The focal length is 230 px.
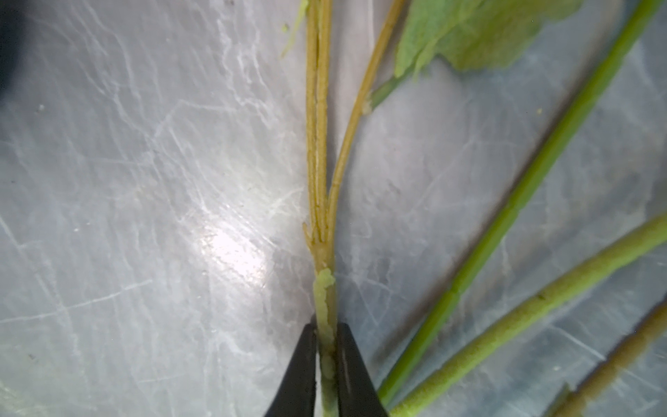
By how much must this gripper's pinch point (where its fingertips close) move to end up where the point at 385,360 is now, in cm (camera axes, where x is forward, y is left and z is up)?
(0.6, -2.7, -1.3)

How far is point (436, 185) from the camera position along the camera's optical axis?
0.084m

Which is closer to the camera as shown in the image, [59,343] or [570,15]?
[570,15]

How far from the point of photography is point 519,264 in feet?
0.296

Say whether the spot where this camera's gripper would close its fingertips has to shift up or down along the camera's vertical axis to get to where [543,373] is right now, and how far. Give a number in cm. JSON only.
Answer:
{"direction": "down", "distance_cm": 1.9}

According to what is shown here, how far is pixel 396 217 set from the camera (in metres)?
0.087

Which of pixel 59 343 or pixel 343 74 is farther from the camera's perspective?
pixel 59 343

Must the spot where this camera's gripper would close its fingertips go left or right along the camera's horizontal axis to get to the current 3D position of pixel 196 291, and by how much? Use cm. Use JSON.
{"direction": "left", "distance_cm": 5.0}

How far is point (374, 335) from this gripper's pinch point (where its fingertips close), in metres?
0.022

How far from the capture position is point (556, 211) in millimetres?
86

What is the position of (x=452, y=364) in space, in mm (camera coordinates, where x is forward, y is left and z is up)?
(97, -52, -63)

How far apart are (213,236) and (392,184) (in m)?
0.069

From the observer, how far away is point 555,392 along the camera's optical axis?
102 millimetres

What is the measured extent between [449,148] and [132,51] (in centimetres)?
10.9

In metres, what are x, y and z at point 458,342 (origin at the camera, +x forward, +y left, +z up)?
(0.098, -0.055, -0.055)

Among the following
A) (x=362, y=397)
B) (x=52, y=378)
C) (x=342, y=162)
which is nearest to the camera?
(x=362, y=397)

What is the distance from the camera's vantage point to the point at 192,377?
10.3 cm

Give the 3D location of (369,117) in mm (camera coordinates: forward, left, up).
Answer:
(79, -15, 27)

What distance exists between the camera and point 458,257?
0.090 metres

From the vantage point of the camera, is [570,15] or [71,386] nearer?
[570,15]

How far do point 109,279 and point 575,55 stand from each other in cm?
18.2

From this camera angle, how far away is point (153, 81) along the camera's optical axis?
77mm

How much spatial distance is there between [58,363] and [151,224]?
7.9 centimetres

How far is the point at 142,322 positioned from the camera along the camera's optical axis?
9.7cm

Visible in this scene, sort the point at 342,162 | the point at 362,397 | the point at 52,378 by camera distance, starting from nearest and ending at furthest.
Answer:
1. the point at 362,397
2. the point at 342,162
3. the point at 52,378

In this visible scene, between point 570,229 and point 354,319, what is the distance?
8.7 centimetres

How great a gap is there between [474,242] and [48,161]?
0.517 feet
